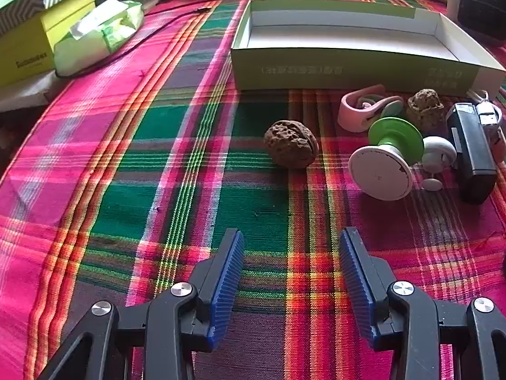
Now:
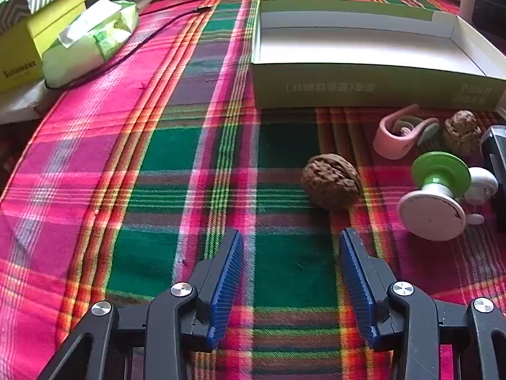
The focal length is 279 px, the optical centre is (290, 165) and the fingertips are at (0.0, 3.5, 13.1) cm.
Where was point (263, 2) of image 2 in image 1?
[254, 1]
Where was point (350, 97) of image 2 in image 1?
[321, 79]
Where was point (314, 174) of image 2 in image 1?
[272, 134]
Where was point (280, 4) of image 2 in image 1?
[271, 3]
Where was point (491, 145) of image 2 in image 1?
[454, 119]
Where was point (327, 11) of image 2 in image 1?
[315, 10]
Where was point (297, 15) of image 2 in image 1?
[287, 13]
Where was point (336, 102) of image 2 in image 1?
[308, 84]
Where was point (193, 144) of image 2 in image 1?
[180, 118]
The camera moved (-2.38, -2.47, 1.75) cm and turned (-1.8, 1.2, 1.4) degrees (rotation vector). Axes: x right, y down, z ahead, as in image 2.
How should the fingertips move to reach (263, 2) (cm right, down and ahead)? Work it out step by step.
Match in image 1: (254, 1)
Lens distortion: too large to triangulate
Depth ≈ 25.3 cm
Right of the camera ≈ -2.8 cm
Down from the camera ≈ -16.8 cm
Offset = (right, down, depth) − fingertips = (-2.8, -16.8, 25.3) − (0.0, 3.5, 13.1) = (-2.8, -20.3, 12.2) cm
Would closing now pinch that exact spot? no
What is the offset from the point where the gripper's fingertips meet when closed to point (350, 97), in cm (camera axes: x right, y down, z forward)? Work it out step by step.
Match in image 1: (321, 79)
Lens distortion: small
With the camera's turn undone = (321, 79) rotated by (1.8, -1.2, -1.4) degrees = (313, 69)
Shift in x = 313 − 350 = -37 px
Pixels from centre = 313 − 290 = 23 px
Depth = (focal length × move right − pixels from centre × move ahead) ÷ shift = (279 × (-2.38) − 23 × 1.75) ÷ (-37) = (-664.02 − 40.25) ÷ (-37) = -704.27 ÷ (-37) = 19.0 cm
Right of the camera ≈ 4.3 cm
Down from the camera ≈ -4.8 cm
Offset = (right, down, depth) − fingertips = (4.3, -4.8, 19.0) − (0.0, 3.5, 13.1) = (4.3, -8.3, 5.9) cm
Would closing now pinch that exact spot? no
